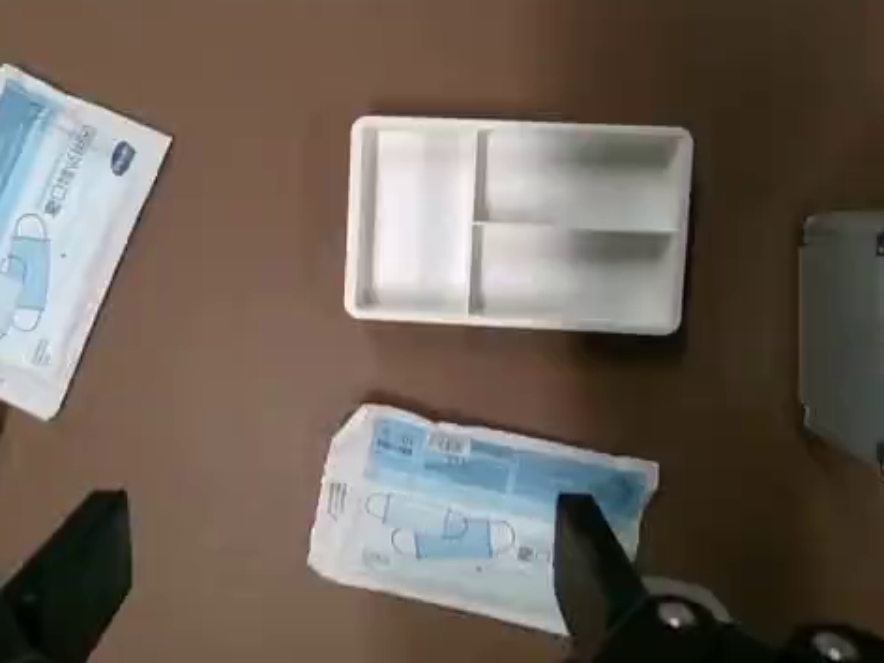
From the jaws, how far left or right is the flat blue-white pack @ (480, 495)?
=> It's 7.3cm to the right.
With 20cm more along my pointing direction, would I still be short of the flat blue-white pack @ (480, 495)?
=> Yes
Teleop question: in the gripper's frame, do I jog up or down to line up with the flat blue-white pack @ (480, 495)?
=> Move down.
